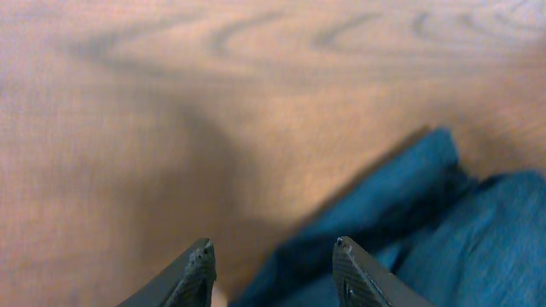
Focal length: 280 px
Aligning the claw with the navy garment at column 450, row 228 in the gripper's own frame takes 13.3 cm to the right and 7.0 cm down.
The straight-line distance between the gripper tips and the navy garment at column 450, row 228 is 17.6 cm.
